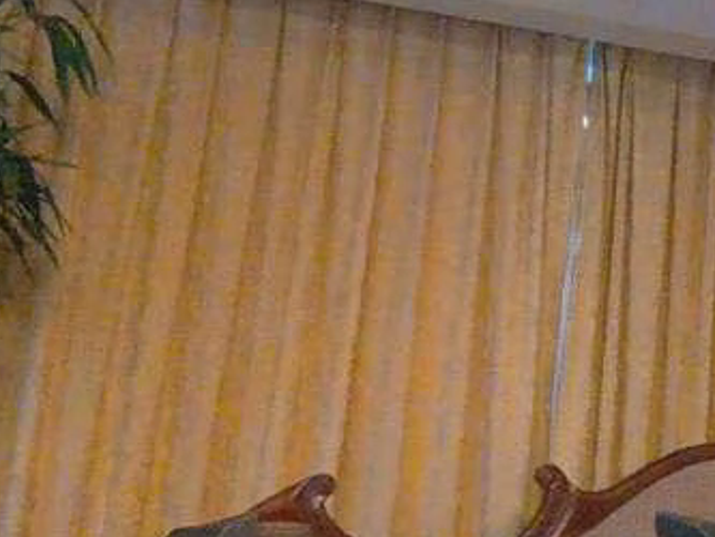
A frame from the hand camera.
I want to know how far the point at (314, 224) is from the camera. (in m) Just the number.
2.61
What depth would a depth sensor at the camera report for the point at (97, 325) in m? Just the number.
2.51
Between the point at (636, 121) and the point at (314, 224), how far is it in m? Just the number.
1.12
